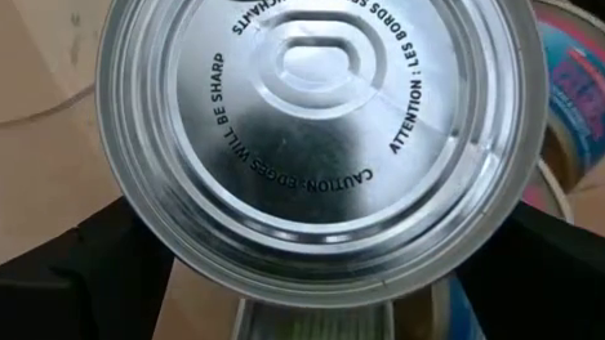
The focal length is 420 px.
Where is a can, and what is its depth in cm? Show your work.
Position in the image: (323, 104)
Endpoints: (97, 97), (546, 97)
Size in pixels = 546 - 97 = 449 px
Real size ≈ 8.1 cm
Depth = focal length × real size / size in pixels = 420 × 8.1 / 449 = 7.6 cm
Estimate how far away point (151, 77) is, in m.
0.078
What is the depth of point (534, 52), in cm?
7.5
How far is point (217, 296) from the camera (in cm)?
18.9
